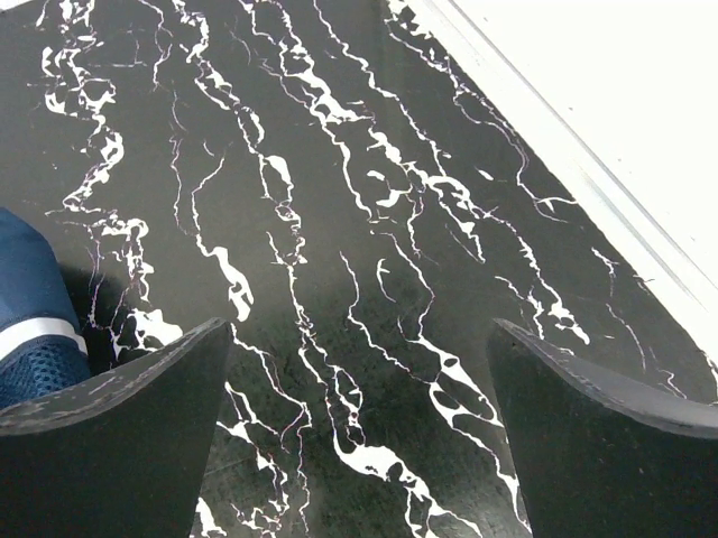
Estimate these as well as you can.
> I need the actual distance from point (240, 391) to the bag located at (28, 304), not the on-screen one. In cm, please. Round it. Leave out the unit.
11
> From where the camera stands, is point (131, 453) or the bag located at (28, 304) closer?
point (131, 453)
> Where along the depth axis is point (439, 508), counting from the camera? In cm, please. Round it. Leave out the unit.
21
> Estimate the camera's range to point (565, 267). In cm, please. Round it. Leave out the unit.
25
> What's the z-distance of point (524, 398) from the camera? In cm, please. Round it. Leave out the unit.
12
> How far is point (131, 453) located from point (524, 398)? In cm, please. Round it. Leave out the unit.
9
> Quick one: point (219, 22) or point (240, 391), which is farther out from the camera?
point (219, 22)
